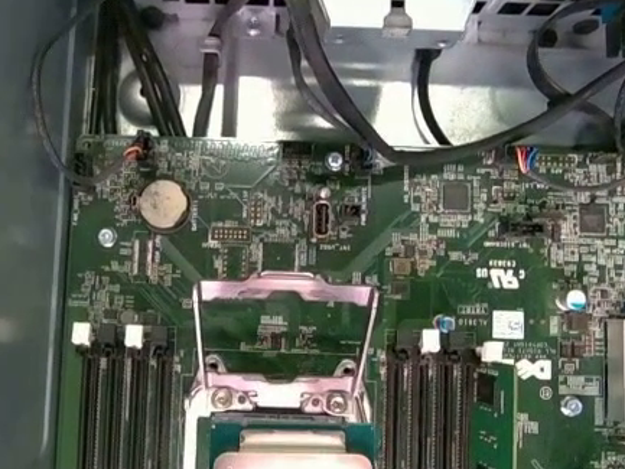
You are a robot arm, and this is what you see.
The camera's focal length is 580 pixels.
Between point (422,179) and point (608,48), the lens is nearest to point (608,48).
The camera is separated from the green circuit board at (478,263) by 247 millimetres.
The camera depth at point (54,58) is 218 millimetres.
